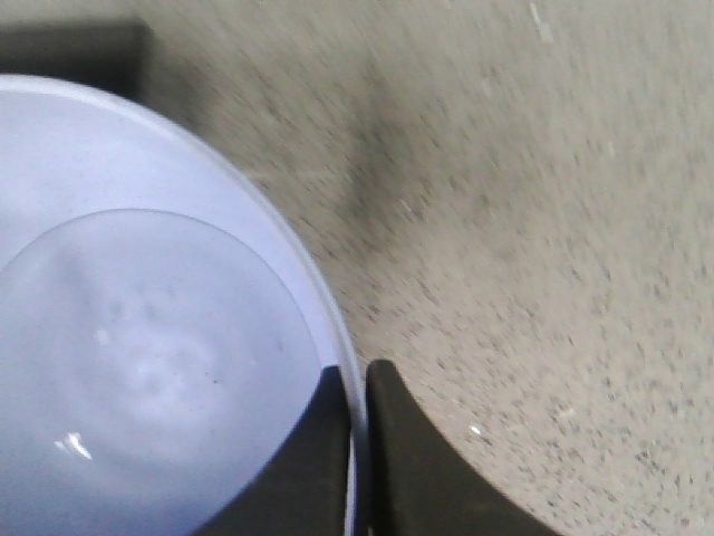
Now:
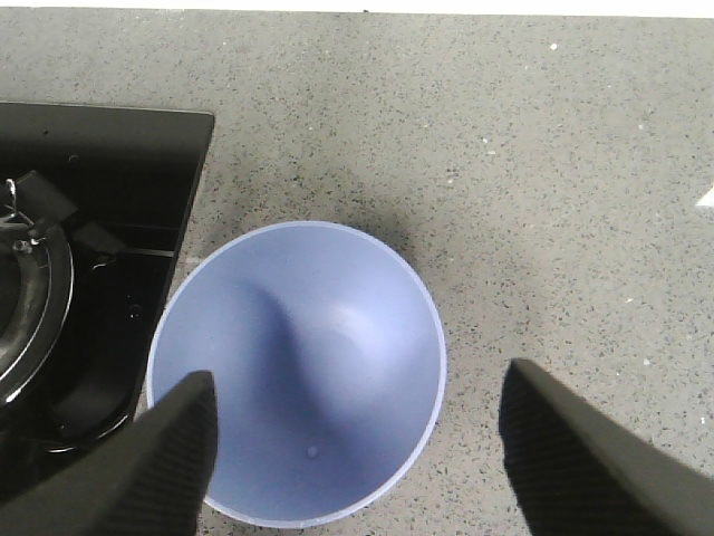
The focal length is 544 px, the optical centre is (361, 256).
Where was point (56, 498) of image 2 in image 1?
on the gripper
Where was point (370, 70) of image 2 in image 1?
out of view
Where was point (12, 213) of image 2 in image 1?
out of view
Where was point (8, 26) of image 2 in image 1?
out of view
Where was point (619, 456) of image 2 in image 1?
on the gripper
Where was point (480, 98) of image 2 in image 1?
out of view
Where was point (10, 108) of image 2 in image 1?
out of view
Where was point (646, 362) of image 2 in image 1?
out of view
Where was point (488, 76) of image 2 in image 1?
out of view
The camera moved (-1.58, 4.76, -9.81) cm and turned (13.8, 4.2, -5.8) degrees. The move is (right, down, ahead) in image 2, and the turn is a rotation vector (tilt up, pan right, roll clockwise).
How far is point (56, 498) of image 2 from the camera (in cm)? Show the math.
Match in image 1: it moves with the camera, so can't triangulate
Depth by eye ≈ 7.0 cm
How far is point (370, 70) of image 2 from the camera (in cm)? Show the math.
Match in image 1: out of view, so can't triangulate
Depth by eye ≈ 42.7 cm
